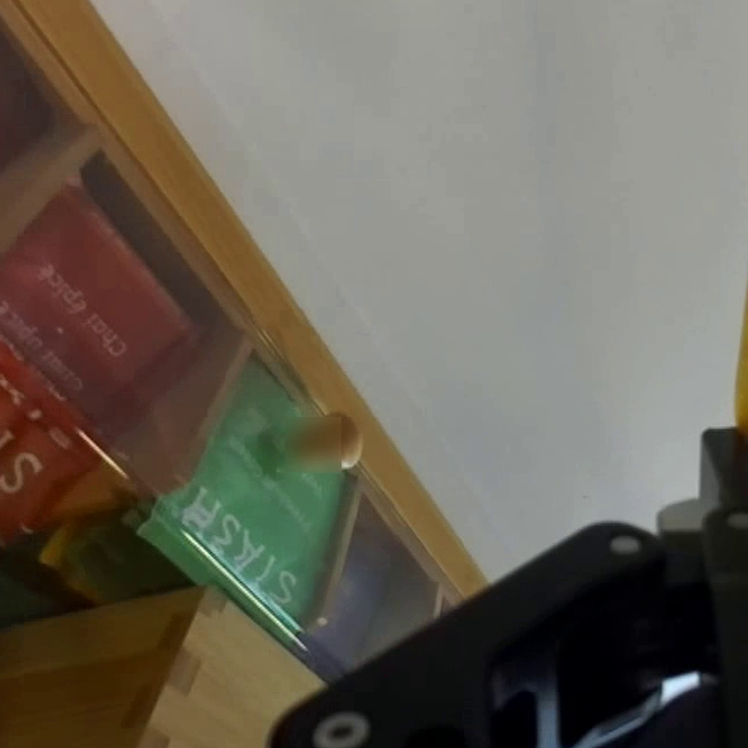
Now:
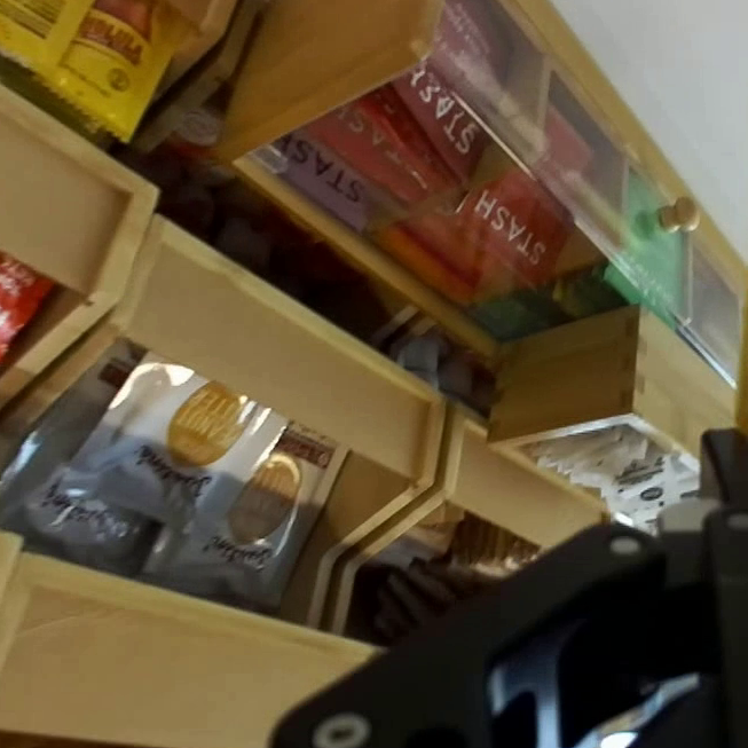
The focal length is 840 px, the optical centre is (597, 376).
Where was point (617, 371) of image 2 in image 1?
[119, 724]
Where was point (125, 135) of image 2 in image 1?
out of view
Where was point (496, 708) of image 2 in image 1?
on the gripper
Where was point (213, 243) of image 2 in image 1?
out of view
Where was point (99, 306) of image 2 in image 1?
out of view
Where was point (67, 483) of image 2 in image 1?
out of view
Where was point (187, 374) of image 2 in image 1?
out of view
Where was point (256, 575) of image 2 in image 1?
out of view
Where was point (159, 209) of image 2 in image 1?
out of view
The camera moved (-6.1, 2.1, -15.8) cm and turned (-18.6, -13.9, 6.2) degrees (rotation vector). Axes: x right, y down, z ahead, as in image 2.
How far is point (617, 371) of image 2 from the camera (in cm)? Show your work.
In image 1: (119, 724)
Lens distortion: small
Without the rotation = (119, 724) rotated by (18.6, 13.9, -6.2) degrees = (405, 447)
Disparity in x = 405 − 617 = -212 px
Pixels from centre = 405 − 597 = -192 px
Depth = (focal length × move right − pixels from centre × move ahead) / disparity = (840 × (-6.1) − (-192) × (-15.8)) / (-212) = (-5124 − 3033.6) / (-212) = -8157.6 / (-212) = 38.5 cm
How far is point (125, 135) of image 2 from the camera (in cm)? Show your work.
In image 1: out of view, so can't triangulate
Estimated depth ≈ 31.7 cm
